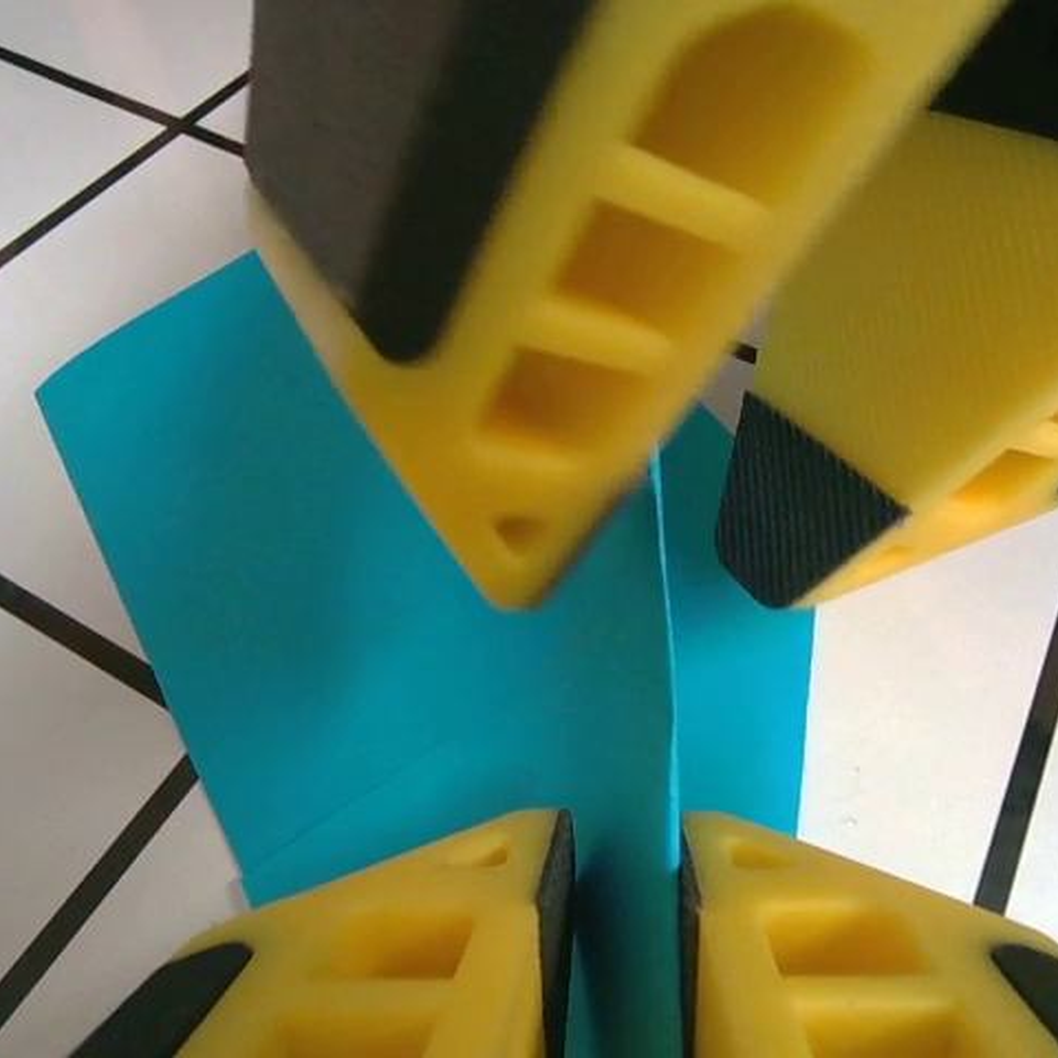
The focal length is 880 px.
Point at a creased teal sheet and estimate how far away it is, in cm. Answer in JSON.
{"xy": [364, 715], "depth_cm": 11.8}
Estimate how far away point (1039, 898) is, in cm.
11.1
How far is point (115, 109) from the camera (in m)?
0.192
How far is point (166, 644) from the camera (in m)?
0.125
